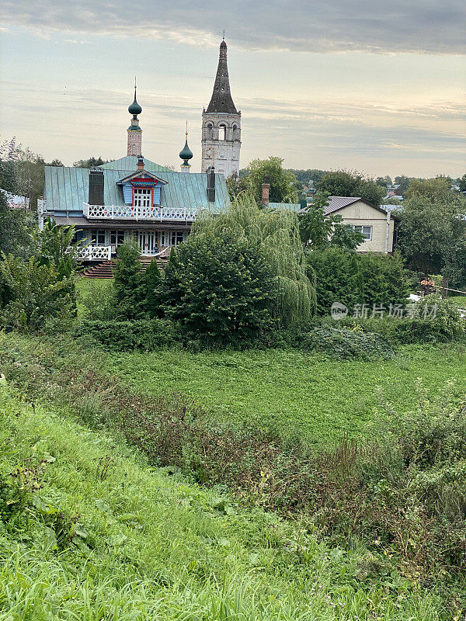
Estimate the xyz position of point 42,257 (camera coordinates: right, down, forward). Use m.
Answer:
(-5.56, -1.55, 17.67)

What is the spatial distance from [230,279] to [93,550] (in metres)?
12.8

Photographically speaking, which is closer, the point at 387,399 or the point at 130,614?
the point at 130,614

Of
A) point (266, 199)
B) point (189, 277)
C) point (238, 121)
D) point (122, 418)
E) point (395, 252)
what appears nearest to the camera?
point (122, 418)

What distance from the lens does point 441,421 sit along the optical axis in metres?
7.64

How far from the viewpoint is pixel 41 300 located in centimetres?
1563

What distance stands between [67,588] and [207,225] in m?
16.4

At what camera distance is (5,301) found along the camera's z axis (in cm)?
1630

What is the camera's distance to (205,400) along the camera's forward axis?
1214 centimetres

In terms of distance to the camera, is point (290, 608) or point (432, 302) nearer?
point (290, 608)

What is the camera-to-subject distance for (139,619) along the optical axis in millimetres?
3627

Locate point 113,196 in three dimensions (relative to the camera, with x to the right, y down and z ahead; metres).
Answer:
(-7.04, -6.68, 35.56)

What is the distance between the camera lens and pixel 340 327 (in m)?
19.0

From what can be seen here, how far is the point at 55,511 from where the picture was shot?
495 centimetres

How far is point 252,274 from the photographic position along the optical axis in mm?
17688

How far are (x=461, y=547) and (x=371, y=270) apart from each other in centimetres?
1673

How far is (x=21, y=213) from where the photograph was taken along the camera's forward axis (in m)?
20.3

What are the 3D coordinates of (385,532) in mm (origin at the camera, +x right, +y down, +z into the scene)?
(1647, 2392, 6539)

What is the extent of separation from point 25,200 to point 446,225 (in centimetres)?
2802

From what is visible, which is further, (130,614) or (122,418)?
(122,418)

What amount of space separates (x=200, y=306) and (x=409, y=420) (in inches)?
383

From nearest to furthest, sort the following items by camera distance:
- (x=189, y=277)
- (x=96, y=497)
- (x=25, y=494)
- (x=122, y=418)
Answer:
(x=25, y=494)
(x=96, y=497)
(x=122, y=418)
(x=189, y=277)

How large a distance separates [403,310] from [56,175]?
76.6ft
